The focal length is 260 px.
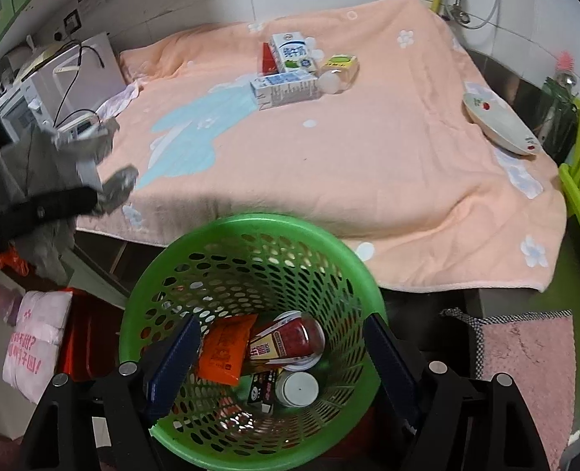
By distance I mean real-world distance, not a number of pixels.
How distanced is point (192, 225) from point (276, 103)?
24.3cm

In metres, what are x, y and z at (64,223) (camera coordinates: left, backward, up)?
(0.141, -0.116, 0.010)

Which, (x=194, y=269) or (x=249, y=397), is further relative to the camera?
(x=249, y=397)

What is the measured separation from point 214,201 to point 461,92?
506 millimetres

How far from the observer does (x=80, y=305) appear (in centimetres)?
44.8

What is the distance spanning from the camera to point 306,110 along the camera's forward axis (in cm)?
38.0

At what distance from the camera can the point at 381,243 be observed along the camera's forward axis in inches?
11.06

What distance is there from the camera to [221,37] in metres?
0.514

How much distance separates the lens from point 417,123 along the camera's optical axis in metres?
0.341

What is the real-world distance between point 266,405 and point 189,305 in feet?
0.618

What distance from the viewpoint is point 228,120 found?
382 millimetres

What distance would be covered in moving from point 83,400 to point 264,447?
210 mm

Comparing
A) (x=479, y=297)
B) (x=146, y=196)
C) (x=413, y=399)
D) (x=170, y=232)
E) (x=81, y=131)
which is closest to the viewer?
(x=413, y=399)

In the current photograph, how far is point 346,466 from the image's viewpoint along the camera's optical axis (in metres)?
0.290

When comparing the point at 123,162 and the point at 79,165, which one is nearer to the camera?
the point at 79,165

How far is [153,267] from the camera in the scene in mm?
270

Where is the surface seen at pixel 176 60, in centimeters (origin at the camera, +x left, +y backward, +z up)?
(31.8, -56.4, 51.1)

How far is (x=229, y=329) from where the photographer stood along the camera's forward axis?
34.3 centimetres

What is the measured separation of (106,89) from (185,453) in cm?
83.7

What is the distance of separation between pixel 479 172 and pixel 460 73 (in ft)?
1.072

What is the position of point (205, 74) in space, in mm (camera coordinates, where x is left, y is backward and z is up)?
(221, -570, 435)

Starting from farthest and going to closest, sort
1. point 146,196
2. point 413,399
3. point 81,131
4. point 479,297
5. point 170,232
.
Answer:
point 81,131 → point 170,232 → point 146,196 → point 479,297 → point 413,399

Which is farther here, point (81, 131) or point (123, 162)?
point (81, 131)
